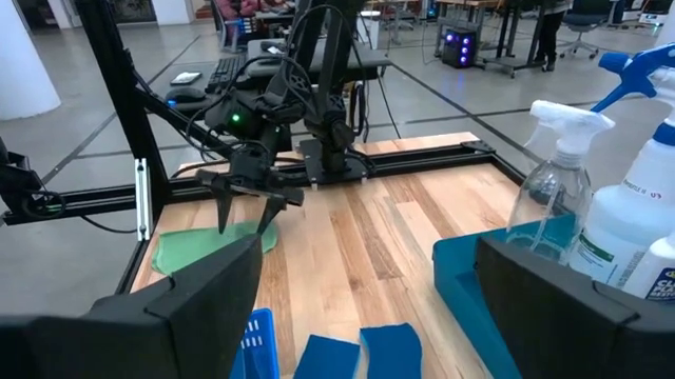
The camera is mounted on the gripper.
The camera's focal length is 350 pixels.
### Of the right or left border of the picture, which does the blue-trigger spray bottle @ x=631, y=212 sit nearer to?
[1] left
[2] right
[2] right

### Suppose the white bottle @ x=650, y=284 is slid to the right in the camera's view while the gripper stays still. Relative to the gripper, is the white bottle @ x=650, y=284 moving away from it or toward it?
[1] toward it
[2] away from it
[2] away from it

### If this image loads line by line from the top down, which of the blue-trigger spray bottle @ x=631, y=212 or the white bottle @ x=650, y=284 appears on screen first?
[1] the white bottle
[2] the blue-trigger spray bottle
[2] the blue-trigger spray bottle

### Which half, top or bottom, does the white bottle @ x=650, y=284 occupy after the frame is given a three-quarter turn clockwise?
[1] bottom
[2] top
[2] top

